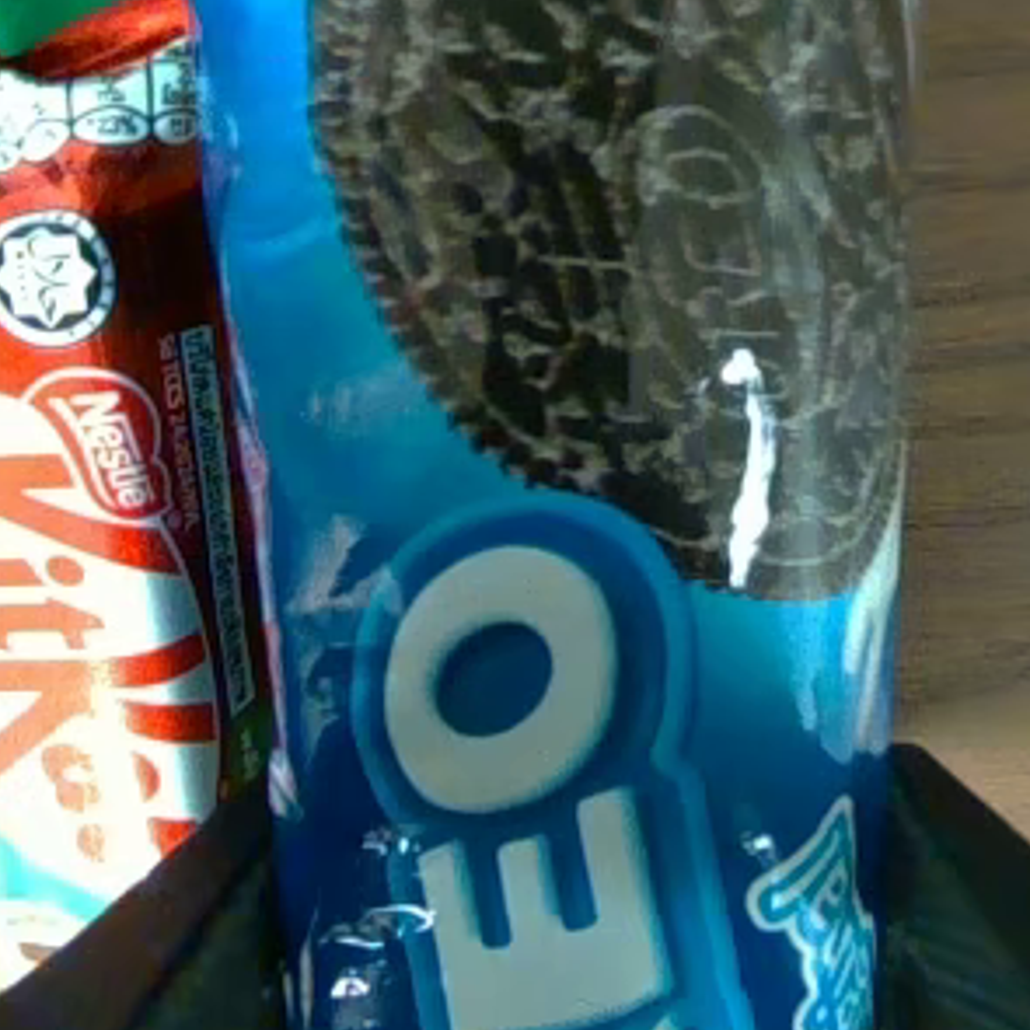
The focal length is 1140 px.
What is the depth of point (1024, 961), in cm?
6.2
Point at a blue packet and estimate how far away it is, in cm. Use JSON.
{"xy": [560, 1], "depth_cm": 5.9}
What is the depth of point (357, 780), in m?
0.07
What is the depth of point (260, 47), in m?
0.06
